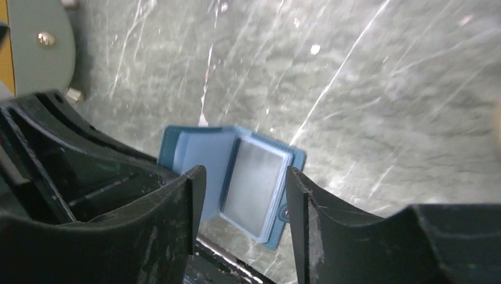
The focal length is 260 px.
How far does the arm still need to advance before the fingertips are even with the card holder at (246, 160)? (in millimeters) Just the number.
72
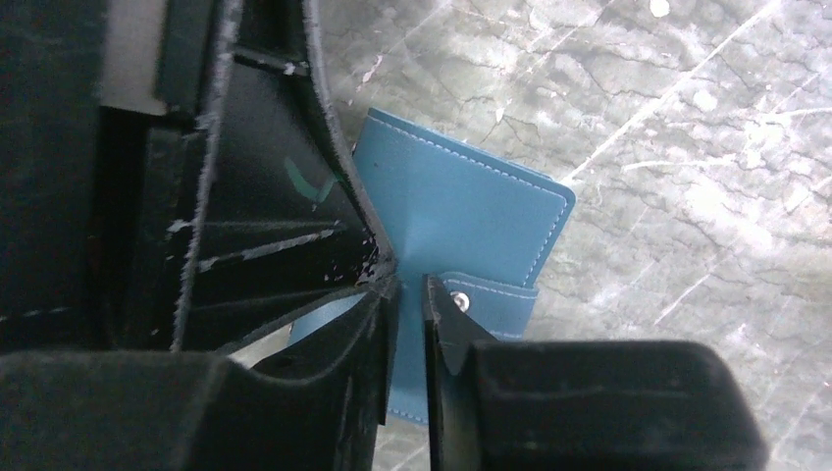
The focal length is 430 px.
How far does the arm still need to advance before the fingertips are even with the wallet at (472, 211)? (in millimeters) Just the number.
19
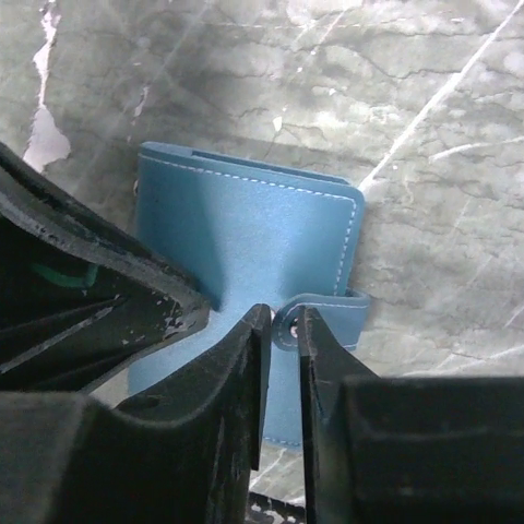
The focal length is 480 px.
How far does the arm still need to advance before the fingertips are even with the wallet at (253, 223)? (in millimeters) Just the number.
31
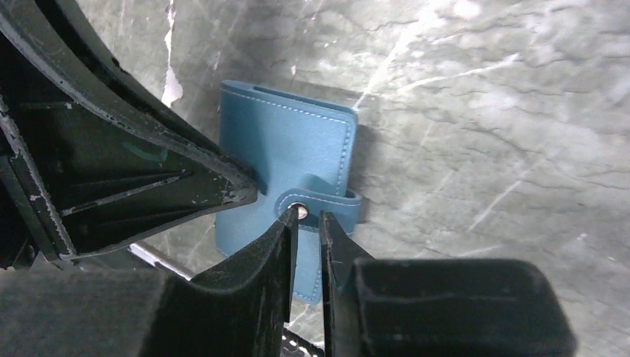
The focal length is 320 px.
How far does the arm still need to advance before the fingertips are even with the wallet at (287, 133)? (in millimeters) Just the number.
32
